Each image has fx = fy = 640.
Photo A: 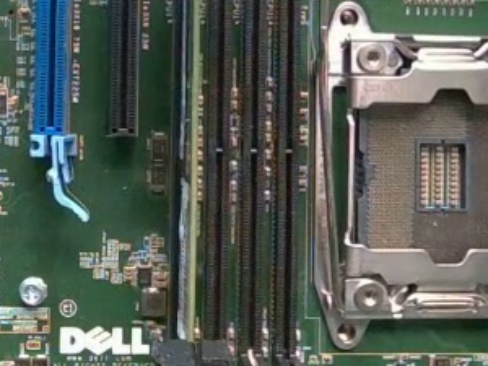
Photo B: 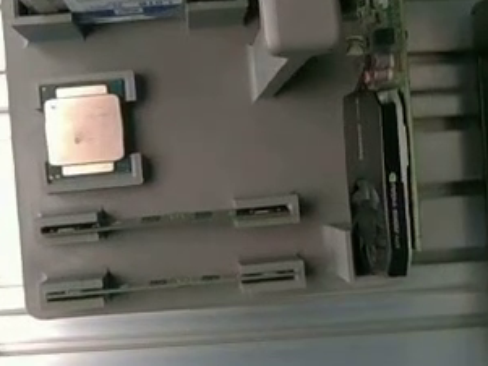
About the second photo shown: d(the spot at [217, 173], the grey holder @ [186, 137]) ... 2.8 cm
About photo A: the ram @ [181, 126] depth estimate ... 18.8 cm
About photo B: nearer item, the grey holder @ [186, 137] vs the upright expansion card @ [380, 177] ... the upright expansion card
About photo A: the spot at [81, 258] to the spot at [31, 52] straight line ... 6.3 cm
